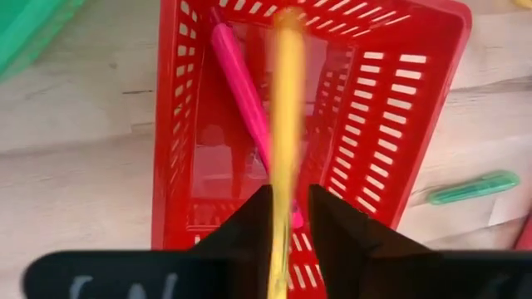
Would a person facing the camera need to reach to their left to get the red basket @ (386, 44)?
=> yes
If an object sitting exactly at the photo's centre swapped places with the red basket @ (386, 44), which way would that object move, left or right?
=> right
